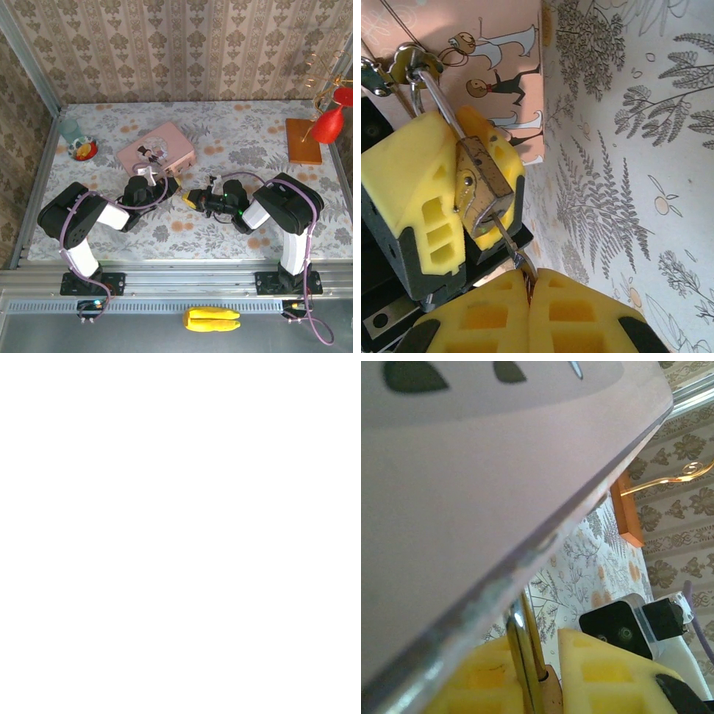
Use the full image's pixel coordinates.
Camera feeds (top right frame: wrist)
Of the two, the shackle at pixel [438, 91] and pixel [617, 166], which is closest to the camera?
the shackle at pixel [438, 91]
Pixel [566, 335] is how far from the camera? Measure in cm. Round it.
6 cm
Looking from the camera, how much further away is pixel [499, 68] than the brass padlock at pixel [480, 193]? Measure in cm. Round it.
4 cm
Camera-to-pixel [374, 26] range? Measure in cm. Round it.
10 cm
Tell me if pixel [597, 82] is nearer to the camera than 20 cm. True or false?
true
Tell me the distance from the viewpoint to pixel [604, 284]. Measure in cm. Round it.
20 cm
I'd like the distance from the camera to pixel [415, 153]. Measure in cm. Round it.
9 cm
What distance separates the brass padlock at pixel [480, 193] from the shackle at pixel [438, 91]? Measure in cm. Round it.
4 cm
